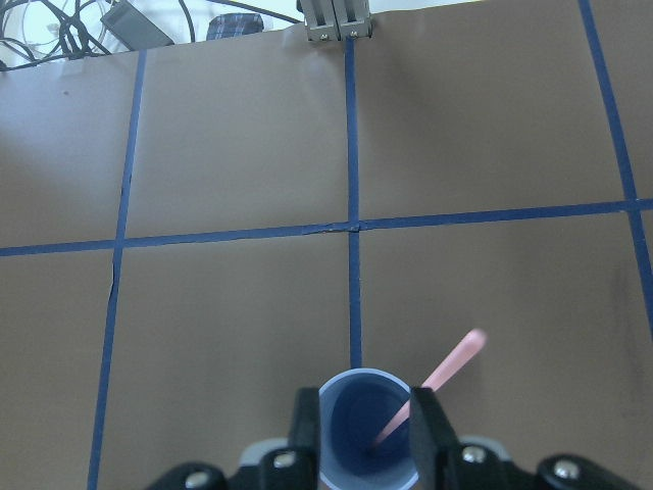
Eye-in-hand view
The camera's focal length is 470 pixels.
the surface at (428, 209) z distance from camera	17 inches
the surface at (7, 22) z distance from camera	26 inches
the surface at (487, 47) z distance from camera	19 inches
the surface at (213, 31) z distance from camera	24 inches
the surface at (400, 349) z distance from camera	16 inches
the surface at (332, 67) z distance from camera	20 inches
